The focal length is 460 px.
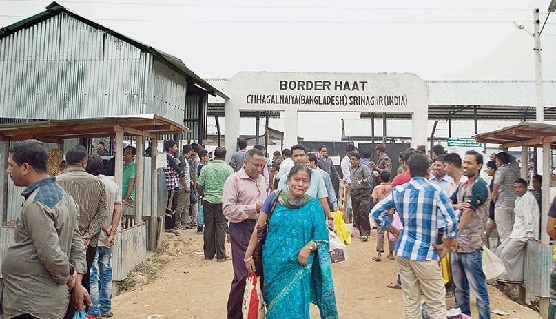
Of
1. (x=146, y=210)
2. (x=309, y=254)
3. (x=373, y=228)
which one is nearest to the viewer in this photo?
(x=309, y=254)

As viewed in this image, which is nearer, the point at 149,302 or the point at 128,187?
the point at 149,302

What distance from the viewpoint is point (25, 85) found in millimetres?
10594

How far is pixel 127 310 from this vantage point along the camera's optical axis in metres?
6.06

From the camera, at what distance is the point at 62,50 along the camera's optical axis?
35.0 ft

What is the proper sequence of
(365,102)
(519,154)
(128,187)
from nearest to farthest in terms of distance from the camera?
(128,187) → (365,102) → (519,154)

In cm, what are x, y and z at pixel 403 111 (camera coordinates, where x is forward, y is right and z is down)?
(1400, 391, -148)

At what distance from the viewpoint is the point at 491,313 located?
573cm

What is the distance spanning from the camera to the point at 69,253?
305 cm

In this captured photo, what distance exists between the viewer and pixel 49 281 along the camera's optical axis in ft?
9.49

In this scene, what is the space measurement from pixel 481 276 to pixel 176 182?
7.43m

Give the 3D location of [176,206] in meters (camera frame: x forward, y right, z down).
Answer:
(11.48, -2.51, 1.16)

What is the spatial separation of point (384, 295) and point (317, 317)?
4.13ft

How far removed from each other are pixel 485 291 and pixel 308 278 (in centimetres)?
209

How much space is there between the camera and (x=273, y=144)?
26.1m

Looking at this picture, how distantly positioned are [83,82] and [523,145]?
9098mm

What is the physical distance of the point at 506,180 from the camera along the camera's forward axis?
763cm

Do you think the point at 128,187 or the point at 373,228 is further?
the point at 373,228

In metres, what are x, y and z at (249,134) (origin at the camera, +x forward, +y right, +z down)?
(24.25, -1.51, -1.31)

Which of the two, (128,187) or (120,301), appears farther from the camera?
(128,187)

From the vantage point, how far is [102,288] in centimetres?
570

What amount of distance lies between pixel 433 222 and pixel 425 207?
0.52ft

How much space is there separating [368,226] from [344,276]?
10.4 feet
